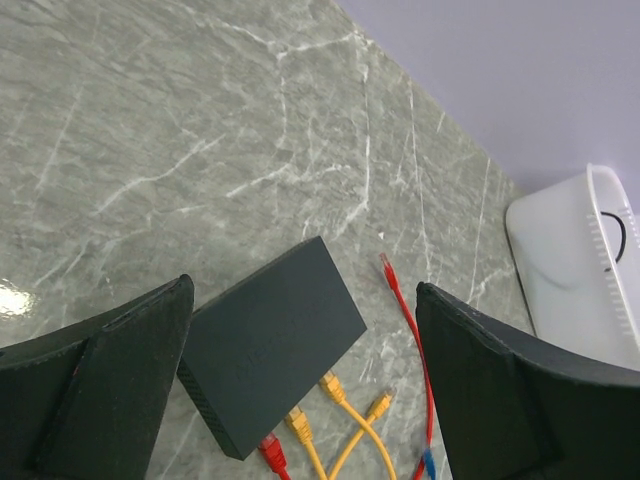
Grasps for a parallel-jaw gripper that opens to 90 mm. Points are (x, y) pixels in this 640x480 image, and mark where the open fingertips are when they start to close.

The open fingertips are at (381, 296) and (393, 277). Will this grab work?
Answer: Yes

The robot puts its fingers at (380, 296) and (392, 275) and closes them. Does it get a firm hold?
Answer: Yes

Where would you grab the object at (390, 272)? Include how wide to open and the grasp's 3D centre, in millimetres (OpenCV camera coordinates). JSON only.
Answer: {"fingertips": [[375, 300], [397, 275]], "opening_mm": 51, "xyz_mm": [75, 49, 428]}

